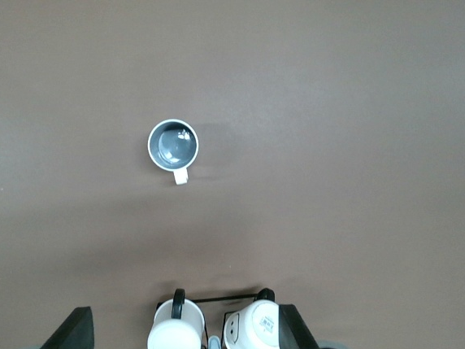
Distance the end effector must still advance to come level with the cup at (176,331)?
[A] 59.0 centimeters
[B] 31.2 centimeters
[B]
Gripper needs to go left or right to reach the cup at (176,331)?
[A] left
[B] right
[A]
